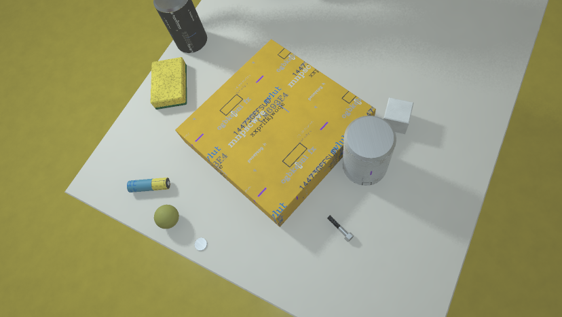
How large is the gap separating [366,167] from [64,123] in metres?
1.790

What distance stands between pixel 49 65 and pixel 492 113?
215.1 centimetres

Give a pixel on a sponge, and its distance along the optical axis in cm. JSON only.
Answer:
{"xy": [168, 83], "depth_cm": 74.2}

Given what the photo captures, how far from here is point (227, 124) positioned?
66.0 cm

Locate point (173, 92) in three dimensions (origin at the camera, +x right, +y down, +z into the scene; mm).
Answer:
(-203, -125, 732)

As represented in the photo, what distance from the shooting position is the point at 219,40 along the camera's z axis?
2.629 ft

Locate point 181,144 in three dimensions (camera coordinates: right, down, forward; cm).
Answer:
(-18.3, -2.6, 71.5)

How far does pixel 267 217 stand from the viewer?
2.103ft

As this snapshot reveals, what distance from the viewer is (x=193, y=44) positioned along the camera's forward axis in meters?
0.772

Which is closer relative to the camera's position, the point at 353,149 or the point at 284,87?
the point at 353,149

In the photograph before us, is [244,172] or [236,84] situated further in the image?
[236,84]

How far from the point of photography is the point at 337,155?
2.074 ft

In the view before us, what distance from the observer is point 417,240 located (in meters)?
0.597

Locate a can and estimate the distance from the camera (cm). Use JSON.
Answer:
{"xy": [180, 18], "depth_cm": 70.6}

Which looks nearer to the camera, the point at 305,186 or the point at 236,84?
the point at 305,186

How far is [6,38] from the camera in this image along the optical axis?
7.135 ft

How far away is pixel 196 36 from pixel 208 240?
396 millimetres

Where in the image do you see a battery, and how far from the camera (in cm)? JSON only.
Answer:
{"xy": [148, 184], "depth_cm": 66.9}

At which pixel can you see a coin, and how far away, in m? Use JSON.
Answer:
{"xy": [200, 244], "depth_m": 0.635}

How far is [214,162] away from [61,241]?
1.354m

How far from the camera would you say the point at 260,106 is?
0.666 metres
